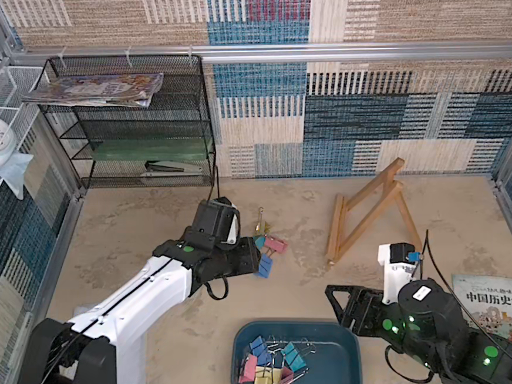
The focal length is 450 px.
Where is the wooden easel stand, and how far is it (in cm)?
(335, 246), 102.6 cm
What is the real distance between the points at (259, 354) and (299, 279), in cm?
21.2
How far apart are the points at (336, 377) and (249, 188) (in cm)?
56.3
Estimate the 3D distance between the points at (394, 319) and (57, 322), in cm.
43.0
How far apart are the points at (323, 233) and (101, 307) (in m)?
0.677
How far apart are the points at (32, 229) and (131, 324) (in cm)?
68.5
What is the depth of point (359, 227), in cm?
97.3
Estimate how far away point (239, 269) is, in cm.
80.4
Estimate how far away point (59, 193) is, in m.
1.191
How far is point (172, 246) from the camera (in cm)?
65.6
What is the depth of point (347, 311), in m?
0.652
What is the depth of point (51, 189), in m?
1.149
